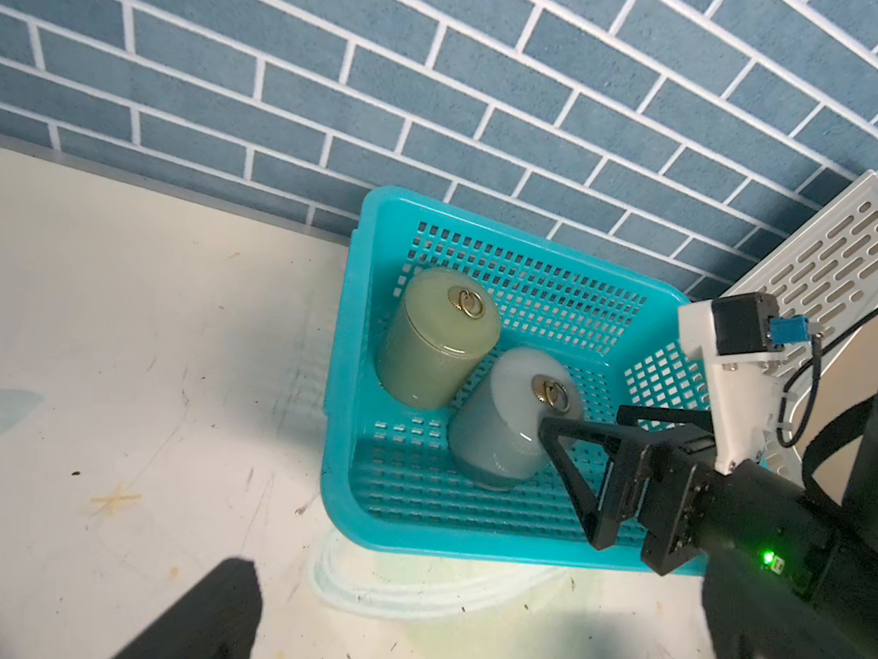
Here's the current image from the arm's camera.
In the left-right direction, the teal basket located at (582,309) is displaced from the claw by 10.6cm right.
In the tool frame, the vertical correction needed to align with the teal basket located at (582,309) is 14.7cm down.
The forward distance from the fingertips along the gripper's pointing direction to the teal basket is 36.8cm.
